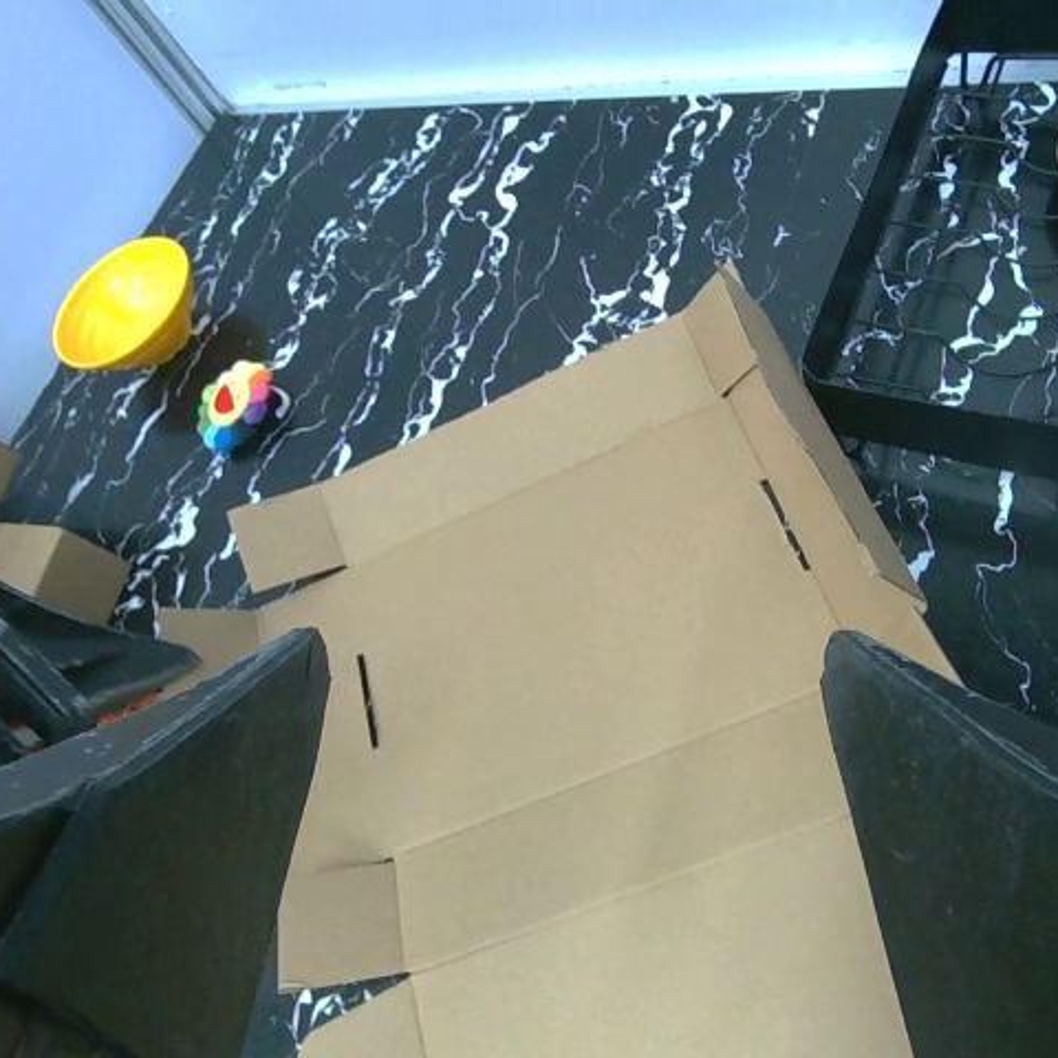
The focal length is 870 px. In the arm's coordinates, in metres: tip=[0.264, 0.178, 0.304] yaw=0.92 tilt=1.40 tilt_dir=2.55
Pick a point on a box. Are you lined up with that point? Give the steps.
Box: pixel (576, 816)
Where the gripper would land if lowered straight down: (799, 879)
Error right in the image: about -0.104 m
Error up in the image: about 0.035 m
Image right, in the arm's axes = (cos(yaw), sin(yaw)) = (cos(0.92), sin(0.92)) = (0.606, 0.796)
Image up, in the arm's axes = (-sin(yaw), cos(yaw)) = (-0.796, 0.606)
Move = error right * image right + error up * image up = -0.104 * (0.606, 0.796) + 0.035 * (-0.796, 0.606) = (-0.091, -0.062) m
New position = tip + move = (0.264, 0.178) + (-0.091, -0.062) = (0.173, 0.116) m
Distance to move = sqrt((-0.091)^2 + (-0.062)^2) = 0.110 m
Lined up (within 0.02 m)? 0.110 >= 0.02, so no
